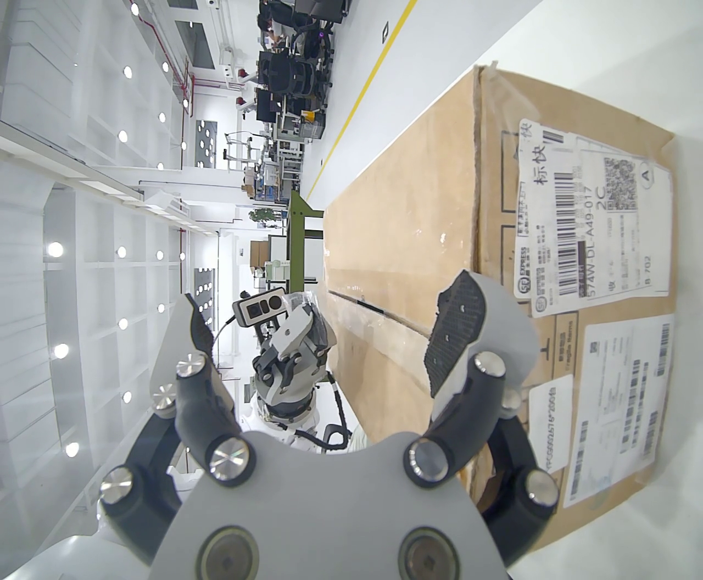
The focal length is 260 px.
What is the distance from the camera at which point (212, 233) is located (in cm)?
619.9

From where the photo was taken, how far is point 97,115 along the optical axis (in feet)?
12.131

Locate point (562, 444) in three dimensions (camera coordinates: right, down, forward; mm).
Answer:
(107, 82, 117)

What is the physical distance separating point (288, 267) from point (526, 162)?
957 millimetres

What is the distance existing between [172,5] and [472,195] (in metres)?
7.527

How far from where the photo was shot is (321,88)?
10.780 ft

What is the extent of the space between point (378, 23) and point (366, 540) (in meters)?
2.888

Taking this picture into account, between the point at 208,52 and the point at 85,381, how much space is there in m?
6.644

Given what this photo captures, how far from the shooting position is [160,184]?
483.7cm

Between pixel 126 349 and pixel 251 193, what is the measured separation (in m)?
3.779

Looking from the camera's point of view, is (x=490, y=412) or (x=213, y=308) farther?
(x=213, y=308)

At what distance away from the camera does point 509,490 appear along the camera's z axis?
6.2 centimetres

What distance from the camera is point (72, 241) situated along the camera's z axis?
3.662 metres

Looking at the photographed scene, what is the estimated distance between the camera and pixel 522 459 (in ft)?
0.223

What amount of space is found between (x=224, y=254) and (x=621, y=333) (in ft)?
22.138

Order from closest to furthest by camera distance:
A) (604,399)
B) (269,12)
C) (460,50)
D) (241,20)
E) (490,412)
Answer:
(490,412) < (604,399) < (460,50) < (269,12) < (241,20)

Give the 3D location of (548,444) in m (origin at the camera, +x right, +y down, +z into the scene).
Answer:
(0.098, 0.080, 0.115)

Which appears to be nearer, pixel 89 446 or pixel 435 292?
pixel 435 292

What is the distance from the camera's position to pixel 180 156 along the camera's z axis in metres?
5.750

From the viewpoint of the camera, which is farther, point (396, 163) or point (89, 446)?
point (89, 446)

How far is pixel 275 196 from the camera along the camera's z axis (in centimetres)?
518.6

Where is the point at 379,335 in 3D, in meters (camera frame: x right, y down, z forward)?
(0.027, 0.044, 0.198)

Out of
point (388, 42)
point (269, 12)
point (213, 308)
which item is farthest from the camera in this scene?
point (213, 308)
